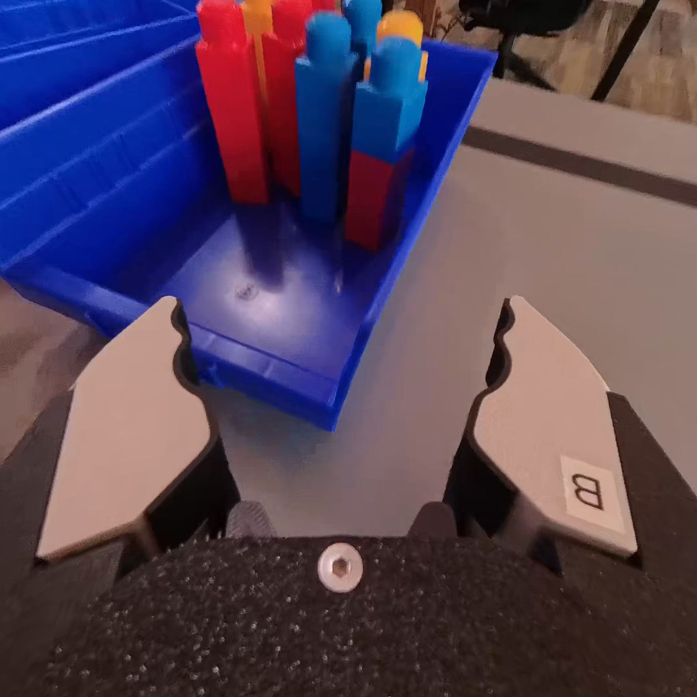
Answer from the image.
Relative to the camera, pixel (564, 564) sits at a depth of 58 millimeters.
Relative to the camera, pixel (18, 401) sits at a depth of 212 millimeters.
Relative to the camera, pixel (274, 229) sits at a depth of 291 millimeters.
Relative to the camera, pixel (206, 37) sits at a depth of 206 millimeters.
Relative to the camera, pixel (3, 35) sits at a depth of 331 millimeters.
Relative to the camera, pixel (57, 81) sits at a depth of 241 millimeters.
